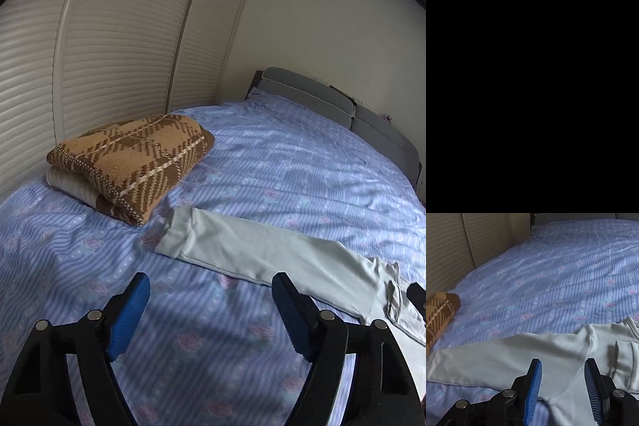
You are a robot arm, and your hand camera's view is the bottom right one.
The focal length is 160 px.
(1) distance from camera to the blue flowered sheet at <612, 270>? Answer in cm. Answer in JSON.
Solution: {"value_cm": 38.8}
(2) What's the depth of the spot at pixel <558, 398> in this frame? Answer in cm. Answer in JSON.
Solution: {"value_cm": 17.4}
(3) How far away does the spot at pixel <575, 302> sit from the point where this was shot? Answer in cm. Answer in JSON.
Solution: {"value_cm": 30.2}
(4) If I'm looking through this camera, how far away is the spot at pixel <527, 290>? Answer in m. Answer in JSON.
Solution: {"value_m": 0.403}
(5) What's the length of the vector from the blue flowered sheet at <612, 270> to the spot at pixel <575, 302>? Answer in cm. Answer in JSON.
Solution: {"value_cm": 19.0}
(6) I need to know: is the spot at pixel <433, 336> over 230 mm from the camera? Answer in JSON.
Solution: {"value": true}
